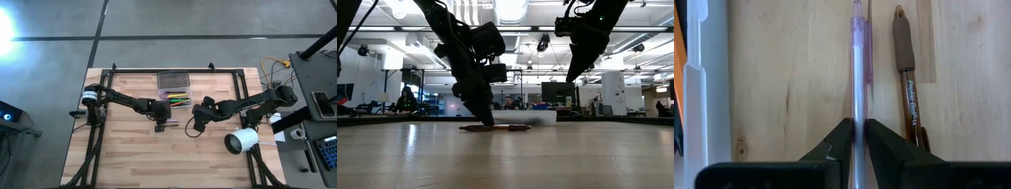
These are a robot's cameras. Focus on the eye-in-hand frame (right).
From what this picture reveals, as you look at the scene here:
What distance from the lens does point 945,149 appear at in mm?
108

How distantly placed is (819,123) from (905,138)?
2.17 inches

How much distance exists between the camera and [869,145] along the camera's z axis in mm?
98

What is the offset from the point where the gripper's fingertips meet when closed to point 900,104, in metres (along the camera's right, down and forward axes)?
(0.026, -0.014, 0.000)

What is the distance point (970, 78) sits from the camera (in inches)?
4.41

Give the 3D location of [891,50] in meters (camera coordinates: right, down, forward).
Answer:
(0.031, -0.031, 0.112)

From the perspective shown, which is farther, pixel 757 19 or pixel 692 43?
pixel 757 19

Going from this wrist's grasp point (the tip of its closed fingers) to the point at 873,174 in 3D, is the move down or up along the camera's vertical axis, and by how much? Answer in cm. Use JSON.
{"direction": "down", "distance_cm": 2.7}

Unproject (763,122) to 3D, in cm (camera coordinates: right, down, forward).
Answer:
(-5.0, 1.5, 10.5)

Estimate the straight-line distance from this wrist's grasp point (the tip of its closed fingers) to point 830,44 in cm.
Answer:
5.6

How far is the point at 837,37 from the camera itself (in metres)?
0.11

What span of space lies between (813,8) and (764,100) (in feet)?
0.22

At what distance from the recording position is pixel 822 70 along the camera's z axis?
109 millimetres

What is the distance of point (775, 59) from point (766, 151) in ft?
0.19

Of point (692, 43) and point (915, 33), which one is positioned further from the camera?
point (915, 33)

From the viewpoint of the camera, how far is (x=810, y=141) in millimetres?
106

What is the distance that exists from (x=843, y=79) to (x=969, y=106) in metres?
0.08

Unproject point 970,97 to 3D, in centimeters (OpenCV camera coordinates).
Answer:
(8.3, 0.1, 11.1)

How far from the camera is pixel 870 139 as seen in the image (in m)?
0.09

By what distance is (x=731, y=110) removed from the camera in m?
0.10

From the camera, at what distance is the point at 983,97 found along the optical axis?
0.11 meters

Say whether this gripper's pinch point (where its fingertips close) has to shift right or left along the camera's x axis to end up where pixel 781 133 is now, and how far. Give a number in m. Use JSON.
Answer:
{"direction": "left", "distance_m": 0.049}

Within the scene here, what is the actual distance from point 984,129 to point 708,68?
168 millimetres

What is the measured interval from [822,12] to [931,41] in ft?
0.25
